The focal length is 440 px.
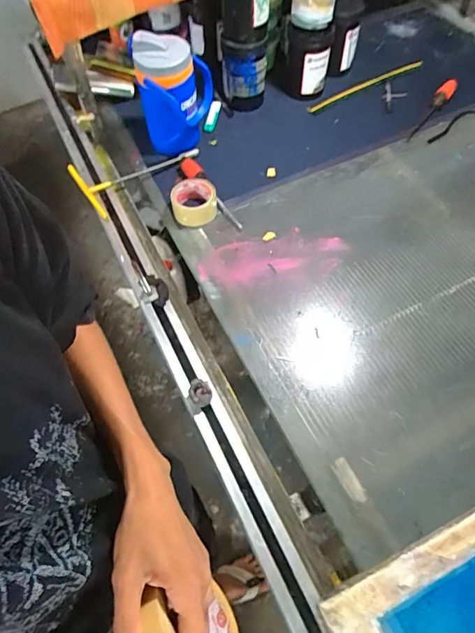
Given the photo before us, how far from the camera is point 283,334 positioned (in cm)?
79.4

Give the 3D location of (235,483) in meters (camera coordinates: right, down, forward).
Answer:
(-0.003, 0.245, 0.648)

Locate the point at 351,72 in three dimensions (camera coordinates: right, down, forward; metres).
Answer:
(0.307, -0.656, 1.183)

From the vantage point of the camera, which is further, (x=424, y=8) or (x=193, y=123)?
(x=424, y=8)

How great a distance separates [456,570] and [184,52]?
0.97 meters

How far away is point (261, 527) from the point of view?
617mm

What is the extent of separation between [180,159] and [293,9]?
1.305 feet

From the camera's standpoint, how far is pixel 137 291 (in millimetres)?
818

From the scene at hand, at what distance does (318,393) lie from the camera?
0.73m

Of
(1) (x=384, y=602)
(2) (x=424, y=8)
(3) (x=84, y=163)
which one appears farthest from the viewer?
(2) (x=424, y=8)

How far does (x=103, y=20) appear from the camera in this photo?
897 millimetres

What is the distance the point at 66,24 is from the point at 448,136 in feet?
2.87

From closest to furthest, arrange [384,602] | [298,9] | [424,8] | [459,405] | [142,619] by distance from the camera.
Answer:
[142,619] → [384,602] → [459,405] → [298,9] → [424,8]

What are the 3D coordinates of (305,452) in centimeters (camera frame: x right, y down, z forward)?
(10.7, 21.4, 69.6)

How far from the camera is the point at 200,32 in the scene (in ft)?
3.65

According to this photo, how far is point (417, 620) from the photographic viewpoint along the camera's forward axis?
501 millimetres

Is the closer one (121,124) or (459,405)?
(459,405)

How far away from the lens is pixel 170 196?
0.94 m

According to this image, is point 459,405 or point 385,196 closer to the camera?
point 459,405

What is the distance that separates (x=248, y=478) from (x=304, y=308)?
326mm

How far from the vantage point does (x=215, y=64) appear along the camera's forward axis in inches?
44.38

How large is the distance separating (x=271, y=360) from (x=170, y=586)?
452 mm

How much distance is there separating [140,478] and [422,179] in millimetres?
890
